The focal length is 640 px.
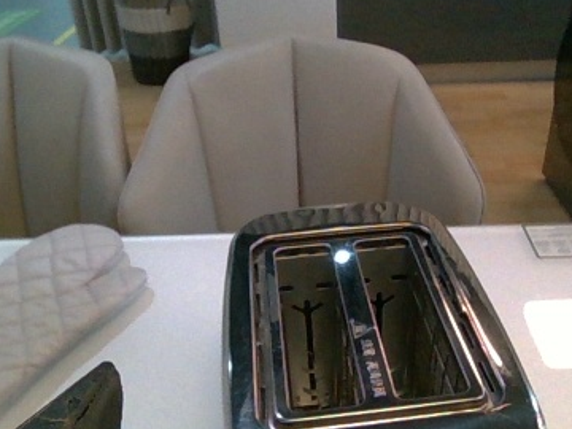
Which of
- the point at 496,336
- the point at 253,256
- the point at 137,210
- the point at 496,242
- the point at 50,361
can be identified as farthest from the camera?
the point at 137,210

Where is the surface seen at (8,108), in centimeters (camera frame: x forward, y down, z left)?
(99.7, -16.0, 42.0)

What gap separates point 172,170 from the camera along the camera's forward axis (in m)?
0.875

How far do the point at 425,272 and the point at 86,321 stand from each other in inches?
14.54

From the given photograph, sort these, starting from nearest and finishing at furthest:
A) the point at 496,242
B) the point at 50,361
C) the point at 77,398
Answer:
the point at 77,398 → the point at 50,361 → the point at 496,242

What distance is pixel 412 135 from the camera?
2.928 feet

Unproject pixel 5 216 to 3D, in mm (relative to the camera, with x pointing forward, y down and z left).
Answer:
(1045, 5, 449)

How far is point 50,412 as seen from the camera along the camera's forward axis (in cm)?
8.6

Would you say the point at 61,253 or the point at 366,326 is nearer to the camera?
the point at 366,326

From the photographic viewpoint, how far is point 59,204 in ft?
3.293

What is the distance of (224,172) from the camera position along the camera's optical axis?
0.921m

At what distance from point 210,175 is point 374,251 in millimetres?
521

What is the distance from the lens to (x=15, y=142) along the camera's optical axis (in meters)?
1.011

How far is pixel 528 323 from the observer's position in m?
0.625

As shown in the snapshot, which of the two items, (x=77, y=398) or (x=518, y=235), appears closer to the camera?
(x=77, y=398)

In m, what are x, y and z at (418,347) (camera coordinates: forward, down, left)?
(0.418, 0.090, -0.089)

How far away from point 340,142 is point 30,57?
0.476m

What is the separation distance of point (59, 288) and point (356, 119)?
1.548ft

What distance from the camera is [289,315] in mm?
444

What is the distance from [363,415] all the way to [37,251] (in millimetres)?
540

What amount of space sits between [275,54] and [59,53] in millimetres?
320

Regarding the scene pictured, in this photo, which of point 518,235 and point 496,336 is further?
point 518,235

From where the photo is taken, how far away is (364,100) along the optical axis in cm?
91.4
